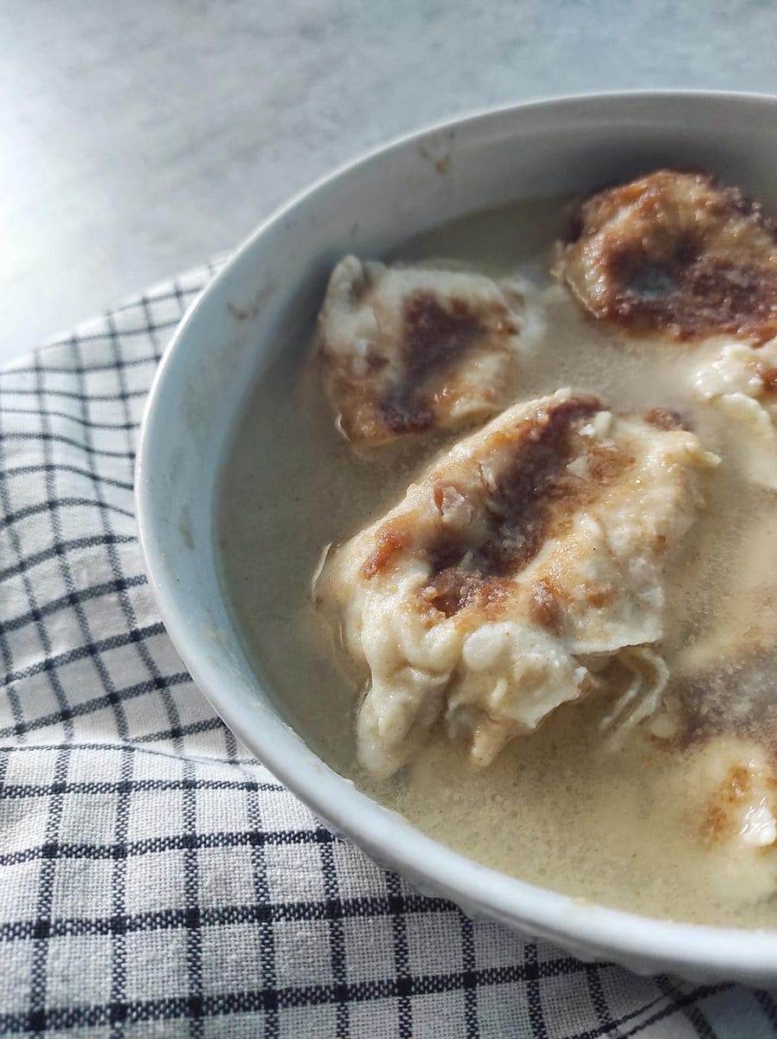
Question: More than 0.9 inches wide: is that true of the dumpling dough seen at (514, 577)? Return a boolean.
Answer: true

